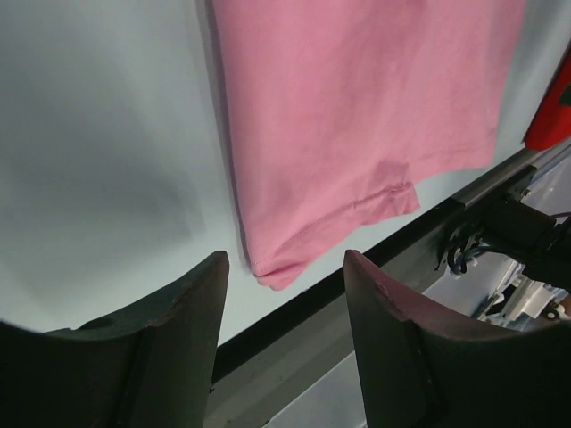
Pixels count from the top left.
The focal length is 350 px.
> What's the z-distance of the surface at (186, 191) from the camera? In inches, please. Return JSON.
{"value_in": 5.4}
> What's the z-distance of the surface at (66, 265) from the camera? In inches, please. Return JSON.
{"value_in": 4.7}
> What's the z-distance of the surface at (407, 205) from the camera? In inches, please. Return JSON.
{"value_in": 9.5}
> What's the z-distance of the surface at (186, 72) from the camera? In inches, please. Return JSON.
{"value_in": 4.4}
